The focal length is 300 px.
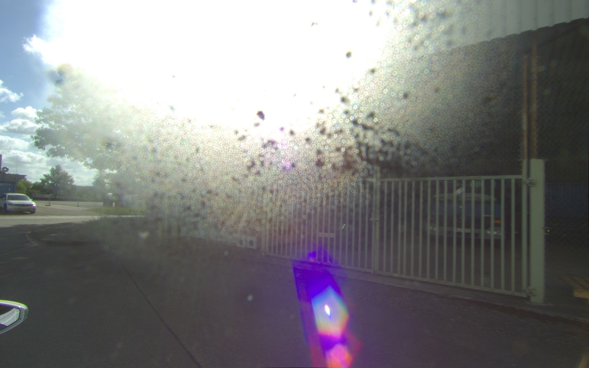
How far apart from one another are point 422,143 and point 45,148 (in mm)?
21335

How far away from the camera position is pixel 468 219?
4948 millimetres

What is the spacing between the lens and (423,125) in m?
13.3

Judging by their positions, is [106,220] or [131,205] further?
[131,205]

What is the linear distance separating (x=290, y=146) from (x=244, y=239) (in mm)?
9349

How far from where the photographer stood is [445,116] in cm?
1203

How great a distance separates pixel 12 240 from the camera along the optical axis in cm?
921

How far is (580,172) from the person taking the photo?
1452cm

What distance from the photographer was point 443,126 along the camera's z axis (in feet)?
40.7

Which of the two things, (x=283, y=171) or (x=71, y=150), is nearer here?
(x=283, y=171)

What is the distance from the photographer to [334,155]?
19.2m

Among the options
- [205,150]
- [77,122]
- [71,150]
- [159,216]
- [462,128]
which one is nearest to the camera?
[159,216]

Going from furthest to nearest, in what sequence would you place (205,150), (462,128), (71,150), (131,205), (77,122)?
(131,205), (77,122), (71,150), (462,128), (205,150)

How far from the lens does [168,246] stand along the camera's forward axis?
8.61 meters

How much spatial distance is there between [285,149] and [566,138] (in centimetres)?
1285

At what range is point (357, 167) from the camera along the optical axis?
69.8ft

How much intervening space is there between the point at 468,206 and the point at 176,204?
9.11 meters

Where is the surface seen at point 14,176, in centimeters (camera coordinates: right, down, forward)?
(-2664, -118, 2867)

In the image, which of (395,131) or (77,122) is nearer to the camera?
(395,131)

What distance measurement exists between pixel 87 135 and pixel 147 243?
9805 millimetres

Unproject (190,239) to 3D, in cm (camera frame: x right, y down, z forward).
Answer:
(-342, 159, 987)

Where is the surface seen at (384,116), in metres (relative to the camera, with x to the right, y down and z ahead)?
(1.75, -1.38, 5.89)

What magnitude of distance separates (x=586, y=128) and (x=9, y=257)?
19323 mm
